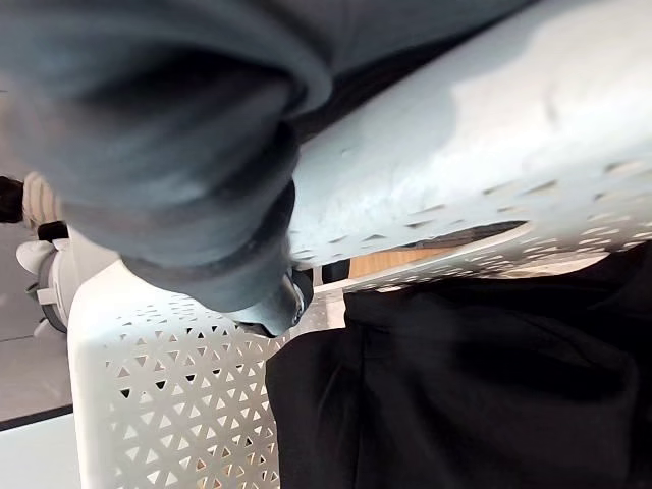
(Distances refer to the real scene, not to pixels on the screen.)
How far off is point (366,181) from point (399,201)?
0.9 centimetres

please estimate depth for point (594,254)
16.3 centimetres

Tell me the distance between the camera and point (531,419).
13.8 centimetres

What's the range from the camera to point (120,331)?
17.9 centimetres

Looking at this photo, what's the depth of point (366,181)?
7.0 centimetres

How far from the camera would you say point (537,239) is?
11.5 centimetres

